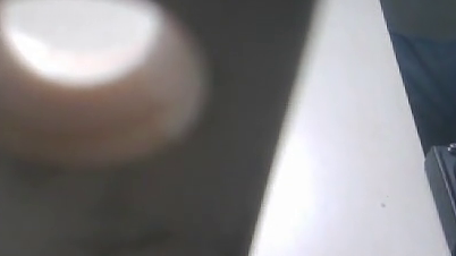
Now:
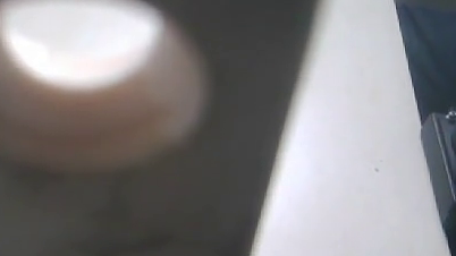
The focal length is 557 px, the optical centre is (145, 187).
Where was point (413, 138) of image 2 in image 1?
[417, 170]
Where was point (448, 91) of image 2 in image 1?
[453, 117]
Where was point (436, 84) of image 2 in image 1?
[440, 111]
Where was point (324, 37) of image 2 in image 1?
[323, 76]
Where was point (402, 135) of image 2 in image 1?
[405, 168]
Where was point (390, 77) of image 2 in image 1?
[390, 111]
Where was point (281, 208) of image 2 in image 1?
[291, 248]
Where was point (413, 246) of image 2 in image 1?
out of view
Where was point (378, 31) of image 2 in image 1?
[375, 66]
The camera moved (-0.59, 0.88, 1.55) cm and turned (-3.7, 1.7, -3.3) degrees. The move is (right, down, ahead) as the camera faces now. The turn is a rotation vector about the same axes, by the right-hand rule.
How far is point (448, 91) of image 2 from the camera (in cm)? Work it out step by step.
Same point in image 1: (453, 117)
Lens distortion: small
With the camera's turn undone = (453, 117) rotated by (3.7, -1.7, 3.3) degrees = (439, 99)
Disparity in x = 439 - 448 = -9 px, too small to triangulate
Estimated depth ≈ 79.4 cm
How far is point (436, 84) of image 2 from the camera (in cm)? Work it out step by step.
Same point in image 1: (440, 111)
Lens distortion: small
With the camera's turn undone = (440, 111) rotated by (3.7, -1.7, 3.3) degrees = (427, 92)
Disparity in x = 427 - 436 = -9 px, too small to triangulate
Estimated depth ≈ 80.3 cm
